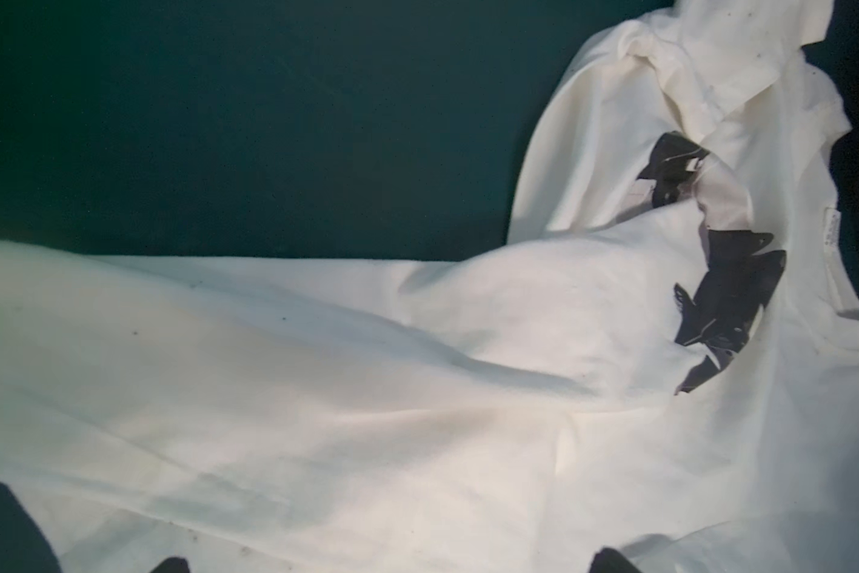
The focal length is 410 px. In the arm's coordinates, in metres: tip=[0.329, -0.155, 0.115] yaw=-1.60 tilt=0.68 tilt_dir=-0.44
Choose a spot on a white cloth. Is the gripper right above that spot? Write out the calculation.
White cloth: at (389, 440)
Spot straight below the gripper: (313, 470)
Error right in the picture ≈ 0.038 m
Error up in the picture ≈ 0.011 m
Picture right, in the arm's axes = (cos(yaw), sin(yaw)) = (cos(-1.60), sin(-1.60)) = (-0.029, -1.000)
Picture up, in the arm's axes = (-sin(yaw), cos(yaw)) = (1.000, -0.029)
Move = error right · picture right + error up · picture up = 0.038 · (-0.029, -1.000) + 0.011 · (1.000, -0.029) = (0.010, -0.038) m
New position = tip + move = (0.329, -0.155) + (0.010, -0.038) = (0.339, -0.193) m
Distance to move = √(0.010² + (-0.038)²) = 0.039 m
Lined up (within 0.02 m)? 0.039 ≥ 0.02, so no
